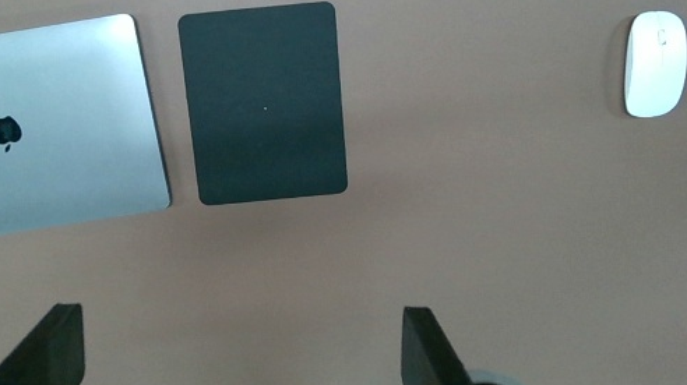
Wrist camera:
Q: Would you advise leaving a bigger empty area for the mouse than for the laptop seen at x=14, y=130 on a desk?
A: no
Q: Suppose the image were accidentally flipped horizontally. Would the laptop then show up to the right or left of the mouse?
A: right
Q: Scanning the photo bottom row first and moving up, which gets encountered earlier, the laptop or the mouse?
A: the laptop
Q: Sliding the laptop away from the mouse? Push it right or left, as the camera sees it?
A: left
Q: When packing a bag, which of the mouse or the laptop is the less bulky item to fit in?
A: the mouse
